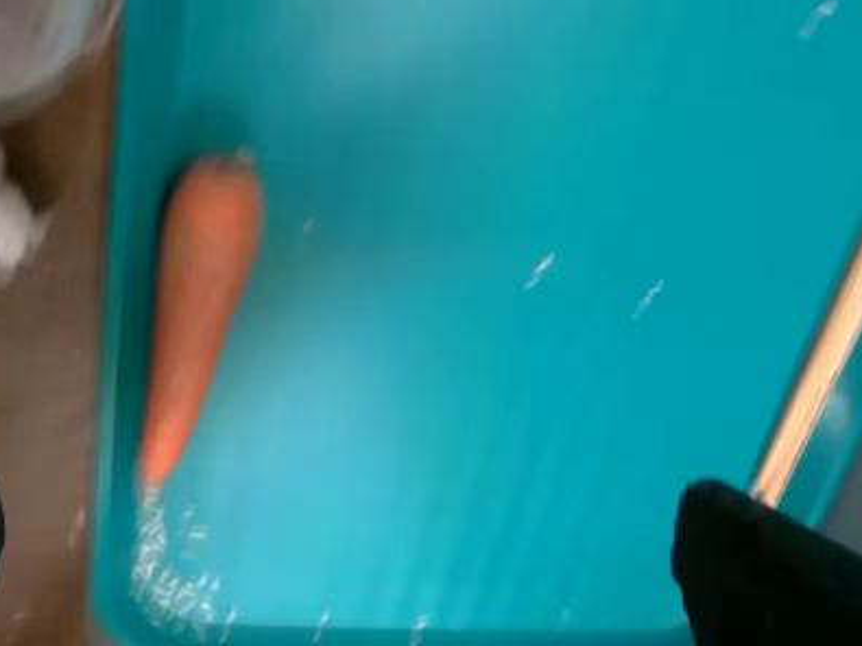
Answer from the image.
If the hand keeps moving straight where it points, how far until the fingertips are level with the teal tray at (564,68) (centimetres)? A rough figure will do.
17 cm

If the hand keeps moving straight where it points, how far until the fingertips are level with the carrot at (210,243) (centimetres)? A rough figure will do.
12 cm

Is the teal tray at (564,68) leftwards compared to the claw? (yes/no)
No

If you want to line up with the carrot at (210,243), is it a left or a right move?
Left

